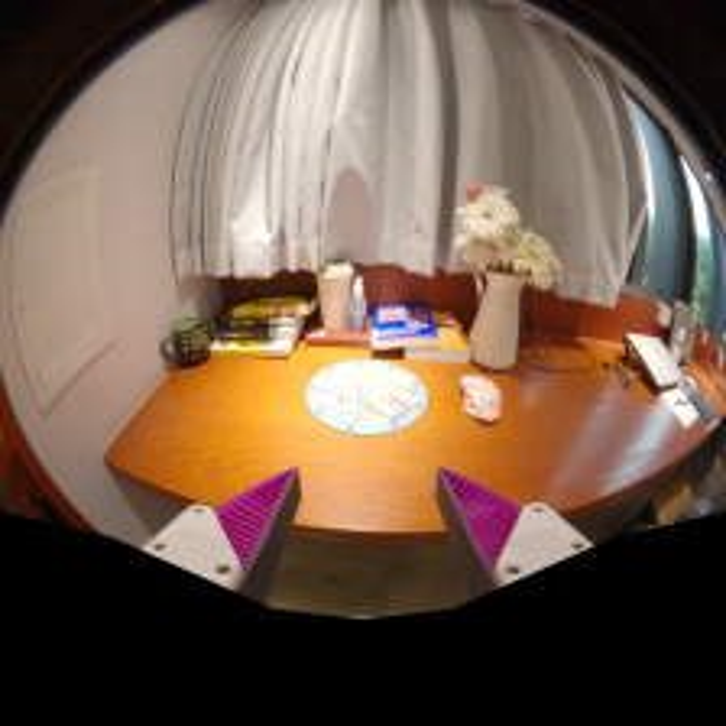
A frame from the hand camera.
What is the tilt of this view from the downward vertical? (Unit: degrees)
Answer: 58
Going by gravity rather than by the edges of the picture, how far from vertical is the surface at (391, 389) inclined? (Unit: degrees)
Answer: 89
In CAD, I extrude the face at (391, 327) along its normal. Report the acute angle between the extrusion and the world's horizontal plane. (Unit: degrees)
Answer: 83
